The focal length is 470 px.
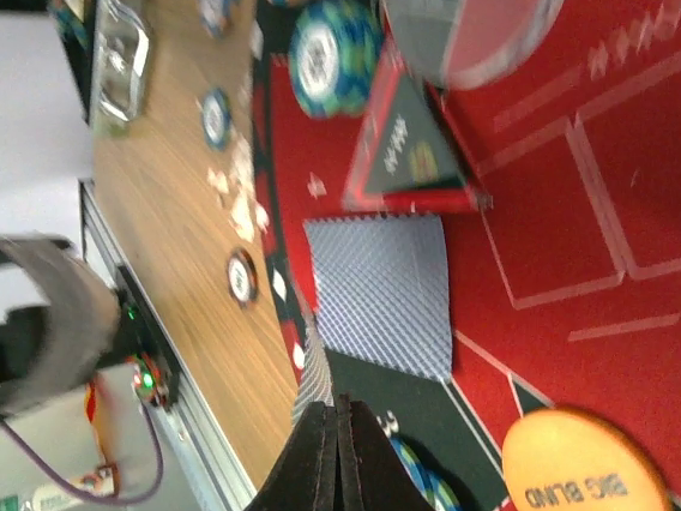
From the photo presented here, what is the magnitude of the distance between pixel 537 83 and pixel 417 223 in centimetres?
5.9

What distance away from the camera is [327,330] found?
228 mm

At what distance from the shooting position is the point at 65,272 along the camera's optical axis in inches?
5.84

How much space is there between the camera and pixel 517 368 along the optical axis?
15.2 cm

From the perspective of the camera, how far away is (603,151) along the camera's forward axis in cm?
12.4

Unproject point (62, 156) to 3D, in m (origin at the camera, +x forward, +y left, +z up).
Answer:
(0.665, 0.398, 0.142)

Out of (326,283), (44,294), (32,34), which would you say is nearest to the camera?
(44,294)

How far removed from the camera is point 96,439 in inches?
34.40

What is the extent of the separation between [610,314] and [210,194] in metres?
0.273

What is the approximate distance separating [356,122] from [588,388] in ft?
0.429

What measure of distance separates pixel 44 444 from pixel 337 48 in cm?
94.6

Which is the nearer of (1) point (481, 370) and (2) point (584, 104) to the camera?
(2) point (584, 104)

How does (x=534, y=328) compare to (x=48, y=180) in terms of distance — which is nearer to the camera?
(x=534, y=328)

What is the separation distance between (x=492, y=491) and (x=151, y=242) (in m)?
0.401

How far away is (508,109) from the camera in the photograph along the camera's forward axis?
0.143 m

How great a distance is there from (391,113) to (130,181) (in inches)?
16.20

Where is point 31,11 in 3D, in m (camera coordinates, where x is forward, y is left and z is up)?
(0.540, 0.358, 0.283)

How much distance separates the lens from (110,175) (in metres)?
0.569

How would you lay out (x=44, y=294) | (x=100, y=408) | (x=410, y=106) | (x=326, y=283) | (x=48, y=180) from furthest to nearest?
(x=100, y=408)
(x=48, y=180)
(x=326, y=283)
(x=410, y=106)
(x=44, y=294)

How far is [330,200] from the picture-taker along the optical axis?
0.220m

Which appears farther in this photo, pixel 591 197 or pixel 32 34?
pixel 32 34

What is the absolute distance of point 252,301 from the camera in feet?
0.986

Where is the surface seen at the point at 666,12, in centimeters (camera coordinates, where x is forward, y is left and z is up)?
(10.9, -7.5, 5.6)
